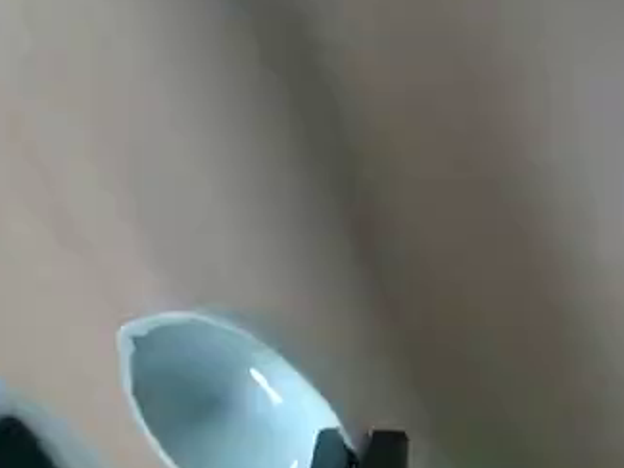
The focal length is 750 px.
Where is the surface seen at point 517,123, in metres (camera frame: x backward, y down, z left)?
(-0.292, -0.045, -0.083)

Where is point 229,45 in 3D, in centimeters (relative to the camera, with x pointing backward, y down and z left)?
(-36.4, -9.2, 3.9)

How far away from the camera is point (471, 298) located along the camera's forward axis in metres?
0.351

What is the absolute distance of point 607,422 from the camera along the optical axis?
1.115ft

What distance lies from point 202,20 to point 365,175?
0.361 ft

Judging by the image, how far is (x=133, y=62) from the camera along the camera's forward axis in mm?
411

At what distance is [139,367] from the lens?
6.93 inches

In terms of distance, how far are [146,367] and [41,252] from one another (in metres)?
0.428

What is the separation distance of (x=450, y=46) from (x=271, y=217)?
5.99 inches

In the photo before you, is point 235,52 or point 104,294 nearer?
point 235,52

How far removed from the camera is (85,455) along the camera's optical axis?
0.219 meters

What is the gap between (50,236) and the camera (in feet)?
1.811

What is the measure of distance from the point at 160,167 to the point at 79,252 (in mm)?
133

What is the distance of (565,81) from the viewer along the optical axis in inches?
10.66

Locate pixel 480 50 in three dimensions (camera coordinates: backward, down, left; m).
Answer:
(-0.285, -0.072, -0.067)

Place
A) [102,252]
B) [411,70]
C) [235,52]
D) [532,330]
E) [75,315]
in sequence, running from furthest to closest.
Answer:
[75,315]
[102,252]
[235,52]
[532,330]
[411,70]

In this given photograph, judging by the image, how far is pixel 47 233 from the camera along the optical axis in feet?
1.818

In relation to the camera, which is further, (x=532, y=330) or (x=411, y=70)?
(x=532, y=330)

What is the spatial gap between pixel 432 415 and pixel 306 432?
0.261 meters

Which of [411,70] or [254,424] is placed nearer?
[254,424]

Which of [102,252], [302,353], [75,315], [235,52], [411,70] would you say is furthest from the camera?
[75,315]

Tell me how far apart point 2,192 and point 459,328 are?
36.1 centimetres

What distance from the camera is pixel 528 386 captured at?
14.05 inches
